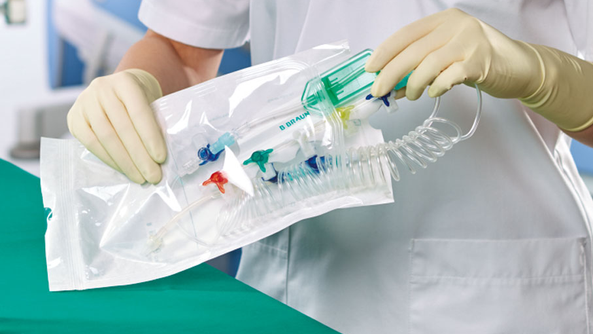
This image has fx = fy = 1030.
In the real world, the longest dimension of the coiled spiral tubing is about 324 millimeters.
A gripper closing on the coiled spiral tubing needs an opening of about 34 millimeters.
